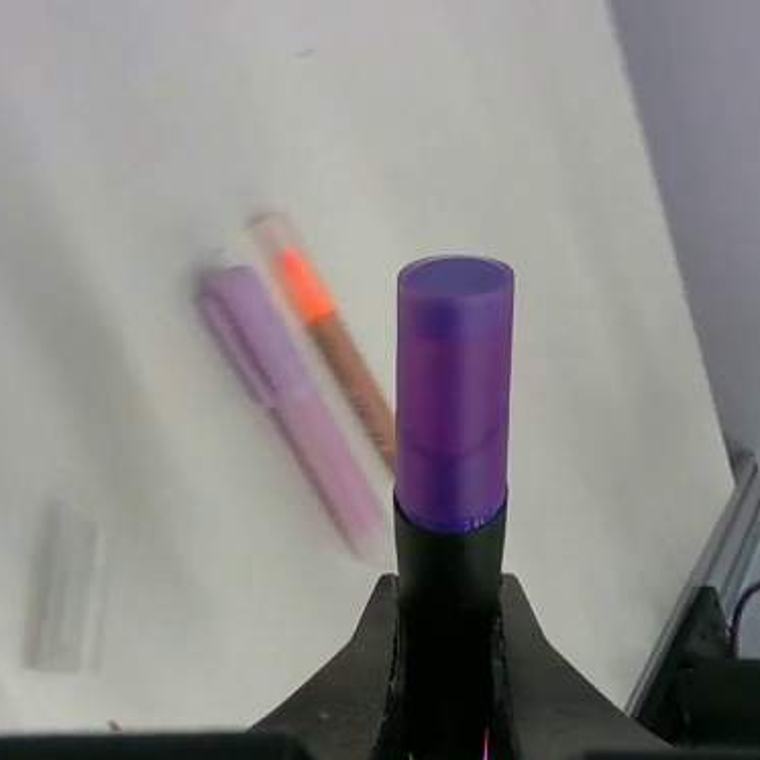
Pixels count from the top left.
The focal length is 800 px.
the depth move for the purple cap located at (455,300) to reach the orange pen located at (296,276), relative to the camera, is farther
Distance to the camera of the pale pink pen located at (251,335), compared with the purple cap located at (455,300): farther.
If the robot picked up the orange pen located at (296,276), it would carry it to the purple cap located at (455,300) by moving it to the right in the frame.
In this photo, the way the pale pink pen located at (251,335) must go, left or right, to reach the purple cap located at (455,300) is right.
